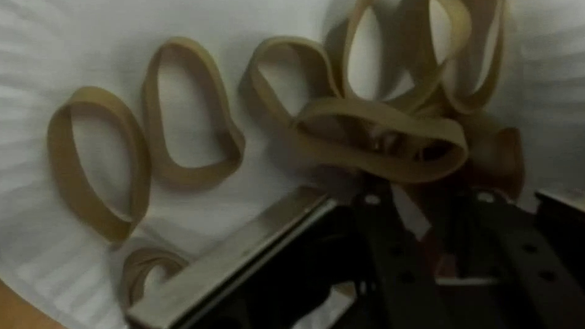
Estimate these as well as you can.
To make the centring error on the tan strip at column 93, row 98 worse, should the camera be rotated left or right?
A. left
B. right
B
If arms enter from the left and right edges of the photo and the nearer arm always does the grasp, should the left arm take the tan strip?
A. yes
B. no
A
